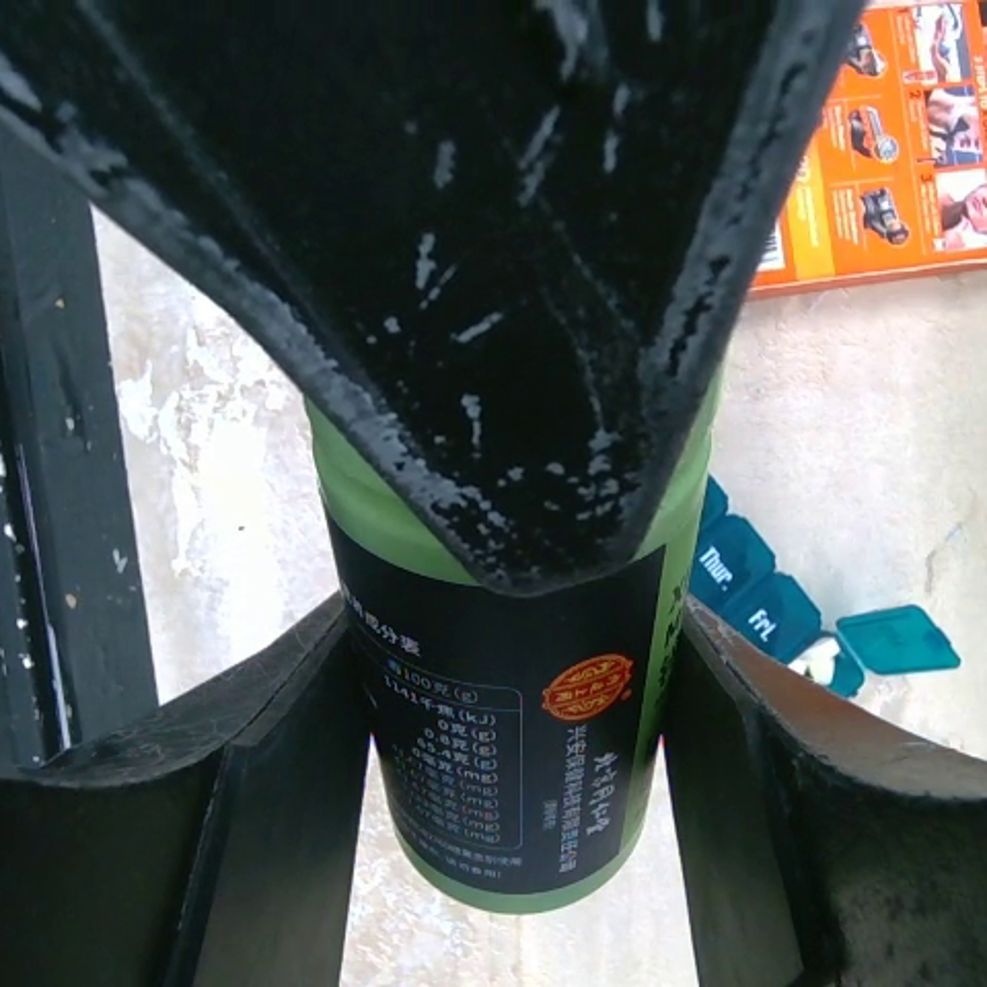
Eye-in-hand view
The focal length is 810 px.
the orange box at column 973, row 144 offset from gripper (L/R): right by 0.17 m
measured fingertip distance to the black label at column 502, row 698: 0.05 m
end effector approach distance the orange box at column 973, row 144: 0.22 m
